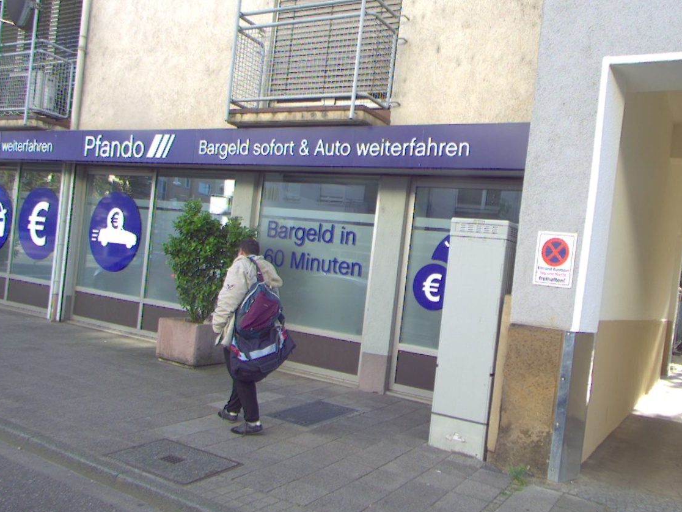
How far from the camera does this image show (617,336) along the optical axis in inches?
232

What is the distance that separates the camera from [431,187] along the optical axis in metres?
6.79

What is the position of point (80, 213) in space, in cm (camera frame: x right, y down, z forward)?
(-414, -63, 1018)

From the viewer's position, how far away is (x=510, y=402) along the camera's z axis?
4551 mm

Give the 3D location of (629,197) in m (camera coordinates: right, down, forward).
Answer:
(2.88, -0.56, 5.81)

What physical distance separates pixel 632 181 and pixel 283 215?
444 centimetres

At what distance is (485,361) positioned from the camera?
15.6 ft

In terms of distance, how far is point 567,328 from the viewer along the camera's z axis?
441 centimetres

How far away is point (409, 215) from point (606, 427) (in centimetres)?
304

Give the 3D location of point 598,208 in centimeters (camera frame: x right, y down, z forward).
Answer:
(194, -34, 441)

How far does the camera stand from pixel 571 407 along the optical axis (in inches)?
173

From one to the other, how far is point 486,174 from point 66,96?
777 centimetres

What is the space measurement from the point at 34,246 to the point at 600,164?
961cm

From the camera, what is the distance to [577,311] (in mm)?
4401

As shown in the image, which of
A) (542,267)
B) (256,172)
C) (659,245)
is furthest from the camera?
(659,245)

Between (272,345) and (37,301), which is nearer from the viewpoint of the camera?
(272,345)

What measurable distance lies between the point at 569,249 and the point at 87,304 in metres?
7.90

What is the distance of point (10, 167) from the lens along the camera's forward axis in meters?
12.1

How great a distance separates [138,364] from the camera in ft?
24.2

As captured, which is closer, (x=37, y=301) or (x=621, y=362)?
(x=621, y=362)

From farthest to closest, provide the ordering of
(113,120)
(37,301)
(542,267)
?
1. (37,301)
2. (113,120)
3. (542,267)

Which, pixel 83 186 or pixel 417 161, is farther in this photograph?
pixel 83 186

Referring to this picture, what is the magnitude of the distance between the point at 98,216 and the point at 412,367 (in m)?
5.91
